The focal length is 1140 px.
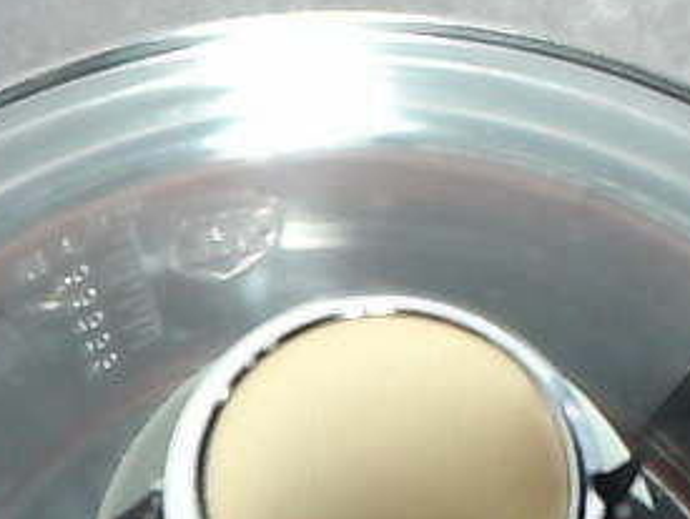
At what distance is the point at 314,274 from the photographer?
0.712ft

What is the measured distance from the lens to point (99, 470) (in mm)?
211

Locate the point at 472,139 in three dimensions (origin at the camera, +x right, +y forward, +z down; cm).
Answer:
(2.4, 21.7, -2.3)

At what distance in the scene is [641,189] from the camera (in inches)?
8.36

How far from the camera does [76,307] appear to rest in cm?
21.4

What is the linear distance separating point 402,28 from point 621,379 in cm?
8.0

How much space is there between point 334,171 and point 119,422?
0.204 ft

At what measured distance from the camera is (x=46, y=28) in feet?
1.35

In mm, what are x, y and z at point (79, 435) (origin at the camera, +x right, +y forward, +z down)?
(-49, 212, 33)

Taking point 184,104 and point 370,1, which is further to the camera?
point 370,1

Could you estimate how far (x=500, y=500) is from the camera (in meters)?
0.11

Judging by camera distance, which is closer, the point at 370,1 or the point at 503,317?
the point at 503,317

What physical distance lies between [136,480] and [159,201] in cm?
8.3

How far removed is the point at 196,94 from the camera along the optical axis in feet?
0.72

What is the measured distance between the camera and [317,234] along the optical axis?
0.22 meters

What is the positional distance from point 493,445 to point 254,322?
10.7 centimetres

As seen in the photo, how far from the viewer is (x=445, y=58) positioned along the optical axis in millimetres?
221

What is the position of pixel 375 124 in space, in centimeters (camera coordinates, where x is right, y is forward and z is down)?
(0.6, 21.8, -2.6)

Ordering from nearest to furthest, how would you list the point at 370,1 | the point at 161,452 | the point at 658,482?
the point at 161,452
the point at 658,482
the point at 370,1

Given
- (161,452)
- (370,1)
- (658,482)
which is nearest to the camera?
(161,452)
